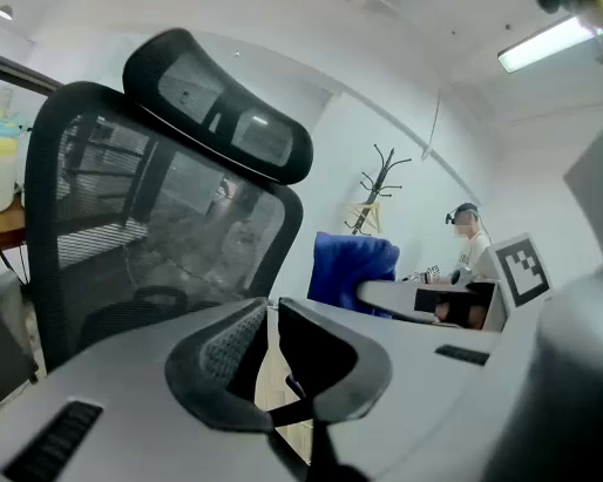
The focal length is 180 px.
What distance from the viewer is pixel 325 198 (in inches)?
59.62

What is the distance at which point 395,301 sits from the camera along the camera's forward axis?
153mm

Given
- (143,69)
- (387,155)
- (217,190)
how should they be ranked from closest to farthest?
(143,69) < (217,190) < (387,155)

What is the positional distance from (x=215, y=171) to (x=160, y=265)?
0.632 ft

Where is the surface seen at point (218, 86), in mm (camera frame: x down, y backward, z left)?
(-252, -202, 128)

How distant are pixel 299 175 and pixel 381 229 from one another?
1.292 m

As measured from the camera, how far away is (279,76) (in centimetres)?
200.5

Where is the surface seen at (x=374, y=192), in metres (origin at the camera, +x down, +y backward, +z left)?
(-0.360, -1.326, -0.579)

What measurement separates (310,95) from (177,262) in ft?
9.698

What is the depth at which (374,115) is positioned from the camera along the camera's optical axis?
1389 millimetres

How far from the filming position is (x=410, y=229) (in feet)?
5.644

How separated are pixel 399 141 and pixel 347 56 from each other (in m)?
0.963

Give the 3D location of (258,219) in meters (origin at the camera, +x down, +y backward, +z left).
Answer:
(-0.047, -0.388, 0.096)

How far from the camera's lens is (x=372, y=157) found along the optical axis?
1482mm

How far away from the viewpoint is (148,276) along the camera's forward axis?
0.765 ft

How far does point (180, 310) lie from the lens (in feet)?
0.962

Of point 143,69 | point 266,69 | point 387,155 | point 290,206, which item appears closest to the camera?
point 143,69

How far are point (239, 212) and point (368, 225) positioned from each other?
127.0 centimetres

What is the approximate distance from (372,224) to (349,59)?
1.573 m

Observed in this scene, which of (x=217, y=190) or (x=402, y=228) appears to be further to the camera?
(x=402, y=228)

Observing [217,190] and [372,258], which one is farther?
[217,190]

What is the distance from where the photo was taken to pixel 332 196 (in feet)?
4.977

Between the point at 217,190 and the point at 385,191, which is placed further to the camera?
the point at 385,191
